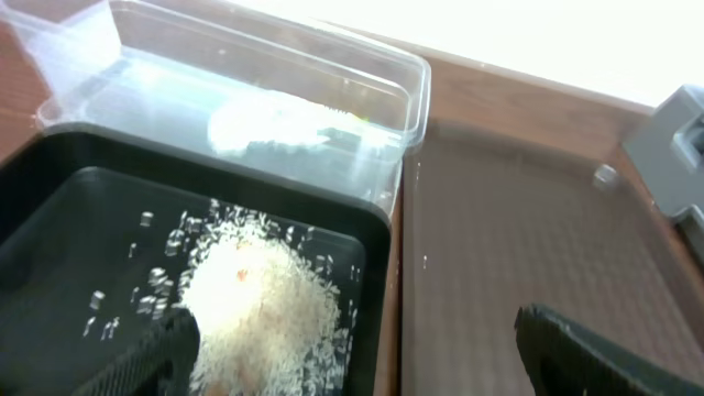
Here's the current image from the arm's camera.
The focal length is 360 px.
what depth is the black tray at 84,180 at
The distance between the lens and the black tray at 84,180 is 0.288 m.

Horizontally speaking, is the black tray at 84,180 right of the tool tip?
No.

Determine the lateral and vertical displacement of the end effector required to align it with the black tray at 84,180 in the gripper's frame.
To center the black tray at 84,180 on the tool axis, the gripper moves 0.220 m left and 0.041 m down.

